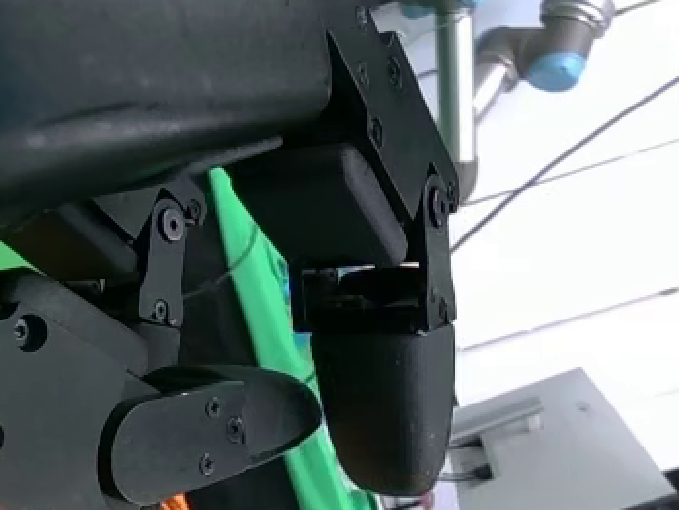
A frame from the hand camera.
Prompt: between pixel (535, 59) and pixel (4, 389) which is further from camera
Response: Pixel (535, 59).

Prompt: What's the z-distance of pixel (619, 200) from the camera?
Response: 1.9 m.

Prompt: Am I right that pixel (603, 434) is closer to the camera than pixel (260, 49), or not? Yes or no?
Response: No.

